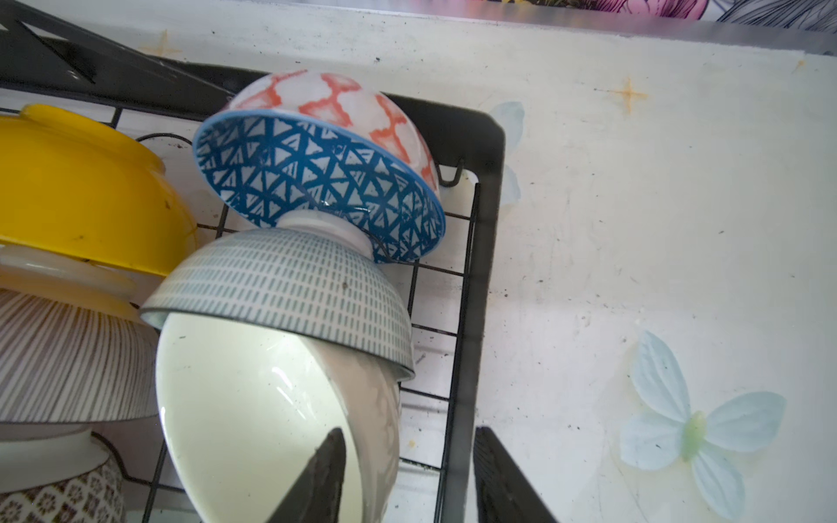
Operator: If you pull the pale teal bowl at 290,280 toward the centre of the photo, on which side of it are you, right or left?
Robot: Right
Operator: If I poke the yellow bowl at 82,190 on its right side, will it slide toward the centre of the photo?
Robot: No
